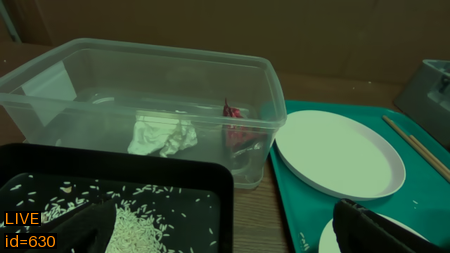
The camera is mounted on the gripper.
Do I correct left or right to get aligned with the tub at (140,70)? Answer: Left.
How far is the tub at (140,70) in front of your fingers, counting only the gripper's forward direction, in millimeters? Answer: Roughly 319 millimeters.
